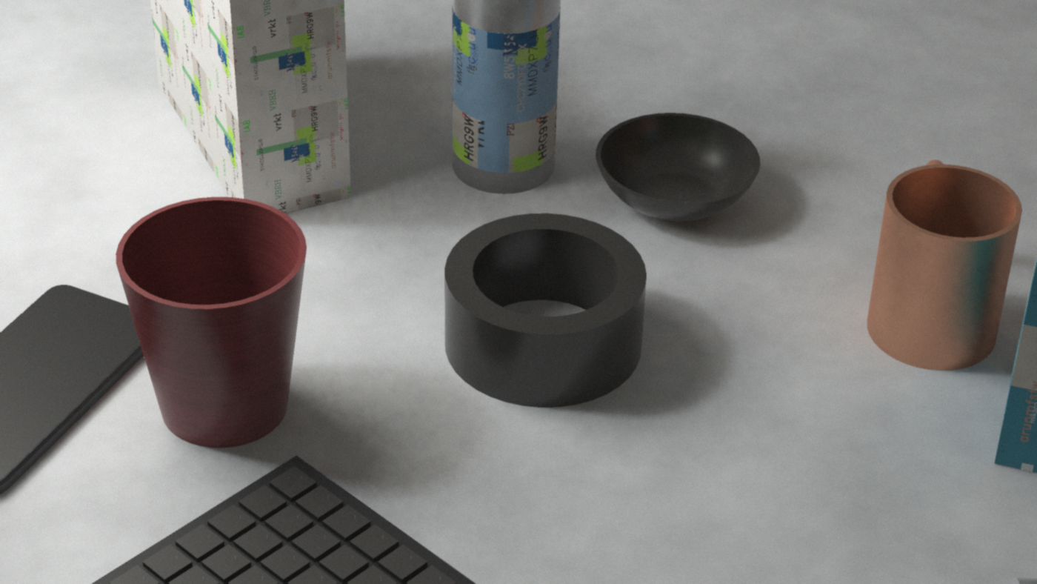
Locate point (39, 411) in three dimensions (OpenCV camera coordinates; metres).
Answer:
(-0.241, 0.060, 1.058)

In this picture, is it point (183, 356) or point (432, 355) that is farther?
point (432, 355)

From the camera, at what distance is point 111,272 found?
1165 millimetres

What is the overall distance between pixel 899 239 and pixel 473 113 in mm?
265

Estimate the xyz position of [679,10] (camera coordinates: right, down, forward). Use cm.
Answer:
(10.8, -18.8, 140.8)

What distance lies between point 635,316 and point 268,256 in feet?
0.62

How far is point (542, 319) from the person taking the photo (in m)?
1.06

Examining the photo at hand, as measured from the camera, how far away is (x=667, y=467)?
1047 millimetres

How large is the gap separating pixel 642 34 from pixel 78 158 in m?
0.38

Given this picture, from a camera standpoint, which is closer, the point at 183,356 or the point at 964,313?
the point at 183,356

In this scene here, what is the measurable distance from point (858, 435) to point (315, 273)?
0.31 meters

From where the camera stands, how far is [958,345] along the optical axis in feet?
3.62

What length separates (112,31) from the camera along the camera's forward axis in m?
1.37

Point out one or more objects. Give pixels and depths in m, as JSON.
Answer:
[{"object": "mug", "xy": [941, 276], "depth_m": 1.075}]

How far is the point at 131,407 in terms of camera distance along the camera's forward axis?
1.07m

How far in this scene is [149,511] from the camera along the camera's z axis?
39.94 inches

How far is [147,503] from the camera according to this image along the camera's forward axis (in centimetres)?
101.9

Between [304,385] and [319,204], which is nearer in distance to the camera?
[304,385]
